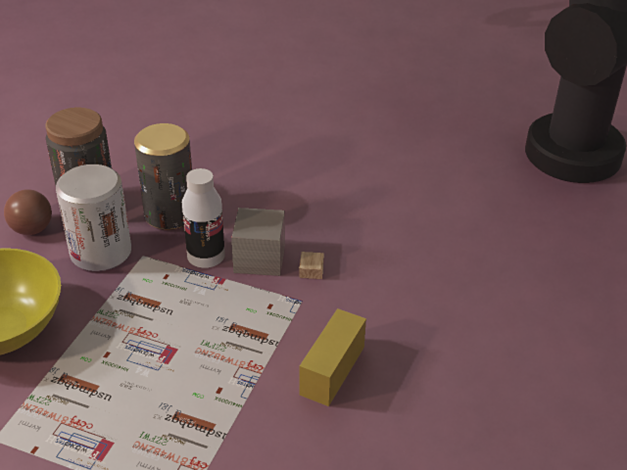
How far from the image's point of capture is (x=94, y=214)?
3.338 feet

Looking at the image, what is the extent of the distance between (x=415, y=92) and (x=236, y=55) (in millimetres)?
307

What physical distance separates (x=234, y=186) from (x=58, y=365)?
363mm

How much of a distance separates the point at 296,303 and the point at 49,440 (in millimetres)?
311

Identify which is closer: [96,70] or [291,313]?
[291,313]

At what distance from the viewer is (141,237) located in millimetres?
1126

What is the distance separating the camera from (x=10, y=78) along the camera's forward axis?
1416 mm

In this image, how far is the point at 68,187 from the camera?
3.349 ft

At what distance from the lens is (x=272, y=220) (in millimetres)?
1066

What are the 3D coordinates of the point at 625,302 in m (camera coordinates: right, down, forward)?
(0.364, 0.078, 1.050)

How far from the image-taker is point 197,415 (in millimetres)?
913

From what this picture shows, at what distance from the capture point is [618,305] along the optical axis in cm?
104.6

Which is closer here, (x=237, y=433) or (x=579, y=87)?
(x=237, y=433)

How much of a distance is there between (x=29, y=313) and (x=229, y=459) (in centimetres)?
30.5

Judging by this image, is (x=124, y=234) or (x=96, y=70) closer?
(x=124, y=234)

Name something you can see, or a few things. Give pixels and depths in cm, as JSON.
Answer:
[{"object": "ball", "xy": [27, 211], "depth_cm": 108.8}, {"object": "bottle", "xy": [203, 220], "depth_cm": 103.8}]

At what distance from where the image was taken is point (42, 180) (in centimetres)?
121.3

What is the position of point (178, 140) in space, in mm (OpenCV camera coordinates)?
(-161, -113, 1075)
